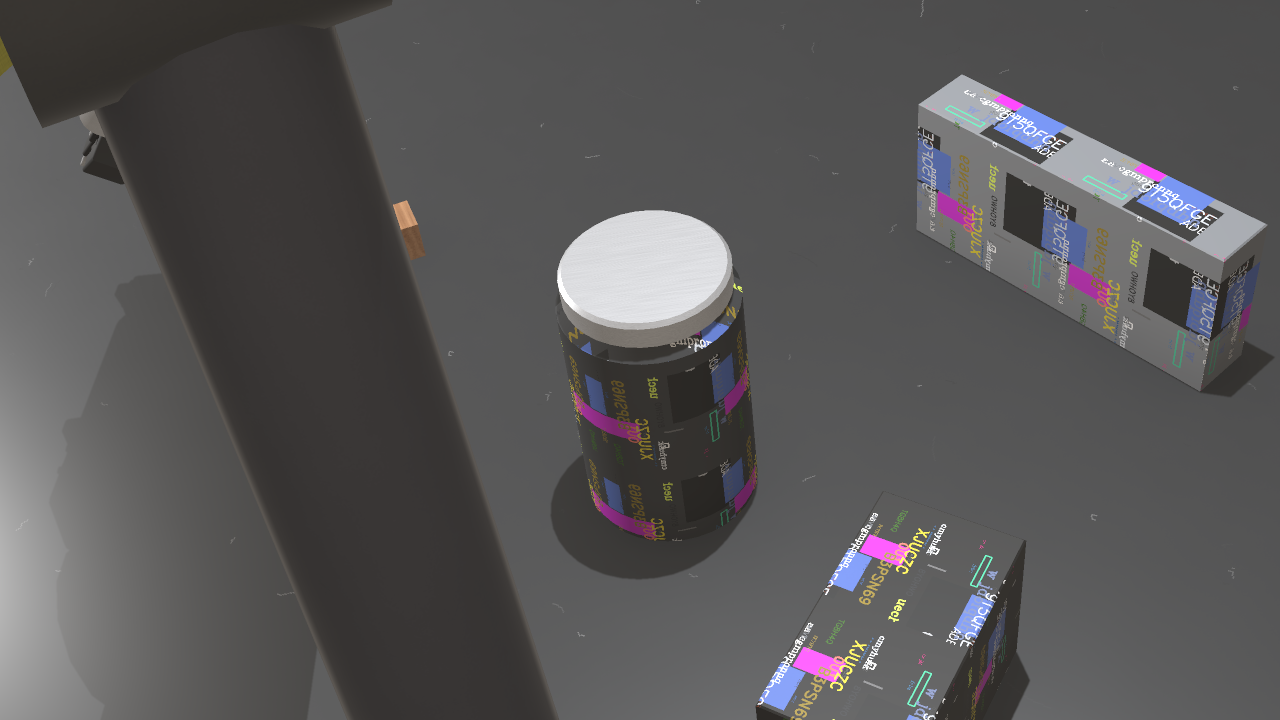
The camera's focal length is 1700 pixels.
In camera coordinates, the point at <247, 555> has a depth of 85.7 centimeters.
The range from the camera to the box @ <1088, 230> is 86.4 centimeters.
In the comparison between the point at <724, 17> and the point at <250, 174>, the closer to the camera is the point at <250, 174>.
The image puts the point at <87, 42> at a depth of 36.9 centimeters.
